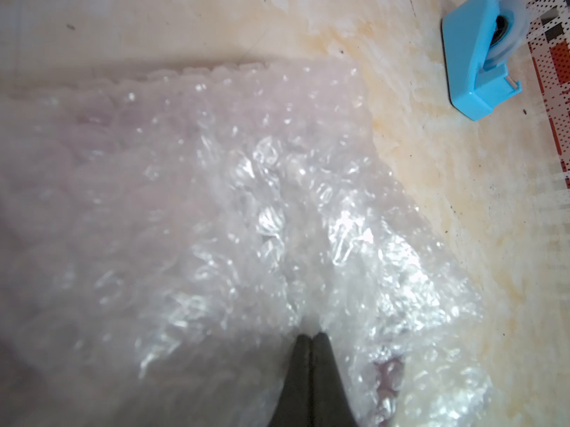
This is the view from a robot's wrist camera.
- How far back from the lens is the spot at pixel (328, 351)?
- 0.082 m
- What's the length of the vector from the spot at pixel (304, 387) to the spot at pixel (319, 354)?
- 0.013 m
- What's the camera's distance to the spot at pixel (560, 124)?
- 0.378 m
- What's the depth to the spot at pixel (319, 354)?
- 0.080 m
